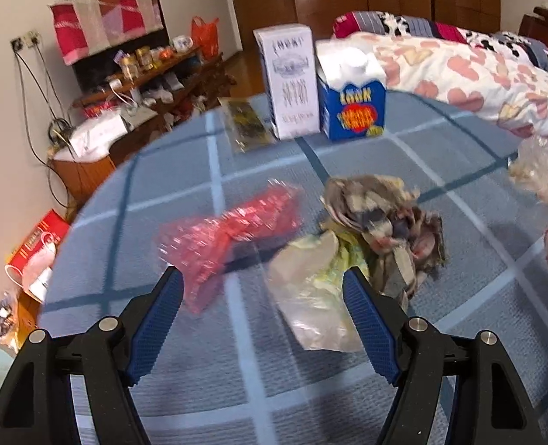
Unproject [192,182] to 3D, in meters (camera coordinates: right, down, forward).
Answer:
(-0.087, -0.042, 0.278)

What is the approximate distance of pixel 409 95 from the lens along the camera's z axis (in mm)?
353

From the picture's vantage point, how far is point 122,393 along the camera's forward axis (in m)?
0.047

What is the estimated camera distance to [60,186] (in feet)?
3.545

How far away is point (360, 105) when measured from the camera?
0.894 ft

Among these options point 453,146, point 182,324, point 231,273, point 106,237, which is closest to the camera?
point 182,324

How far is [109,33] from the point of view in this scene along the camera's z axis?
1.001m

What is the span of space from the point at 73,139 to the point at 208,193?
94.8 cm

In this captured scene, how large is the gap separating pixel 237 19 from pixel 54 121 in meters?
3.257

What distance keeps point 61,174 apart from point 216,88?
1.306 meters

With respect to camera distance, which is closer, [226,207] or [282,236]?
[282,236]

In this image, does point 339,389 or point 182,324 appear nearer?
point 339,389

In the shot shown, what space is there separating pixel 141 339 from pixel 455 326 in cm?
17.8

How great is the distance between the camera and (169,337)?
164 millimetres

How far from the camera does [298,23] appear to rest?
263.9 cm

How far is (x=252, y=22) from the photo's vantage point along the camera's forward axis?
9.990ft

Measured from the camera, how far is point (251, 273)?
196 millimetres

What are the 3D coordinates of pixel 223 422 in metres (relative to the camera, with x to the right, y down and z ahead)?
(-0.027, 0.117, 0.122)

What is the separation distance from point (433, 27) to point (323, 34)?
193.3cm

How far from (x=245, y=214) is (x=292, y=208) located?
1.28 inches

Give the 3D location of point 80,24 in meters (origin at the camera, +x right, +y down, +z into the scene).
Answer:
(-0.954, -0.959, 0.789)

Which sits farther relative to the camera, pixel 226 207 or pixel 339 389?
pixel 226 207

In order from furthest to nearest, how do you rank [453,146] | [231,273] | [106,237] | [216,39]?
[216,39]
[453,146]
[106,237]
[231,273]
